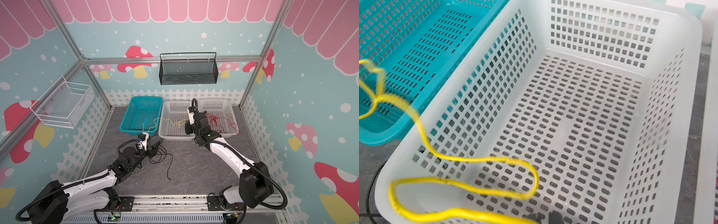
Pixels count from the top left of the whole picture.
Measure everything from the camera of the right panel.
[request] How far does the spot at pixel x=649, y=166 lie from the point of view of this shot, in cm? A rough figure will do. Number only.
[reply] 25
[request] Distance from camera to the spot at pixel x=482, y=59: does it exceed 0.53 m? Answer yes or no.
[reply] No.
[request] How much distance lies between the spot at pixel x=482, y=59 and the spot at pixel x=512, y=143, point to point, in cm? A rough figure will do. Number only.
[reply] 12
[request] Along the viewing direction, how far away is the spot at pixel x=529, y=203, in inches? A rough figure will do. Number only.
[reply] 12
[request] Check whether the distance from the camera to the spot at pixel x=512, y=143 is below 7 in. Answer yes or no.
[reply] No.
